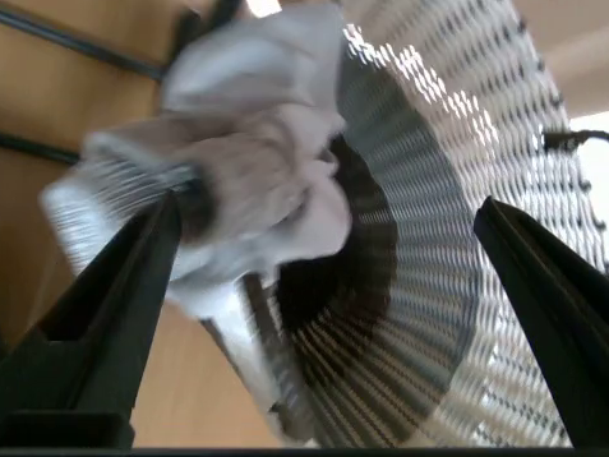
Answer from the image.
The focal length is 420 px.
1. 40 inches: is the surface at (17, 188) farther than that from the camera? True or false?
False.
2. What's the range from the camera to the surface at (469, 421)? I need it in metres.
0.451 metres.
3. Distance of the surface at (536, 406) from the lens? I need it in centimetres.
40.1 centimetres.
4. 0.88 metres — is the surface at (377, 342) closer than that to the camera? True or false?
True.
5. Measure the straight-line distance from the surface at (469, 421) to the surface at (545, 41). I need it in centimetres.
58.3 centimetres.
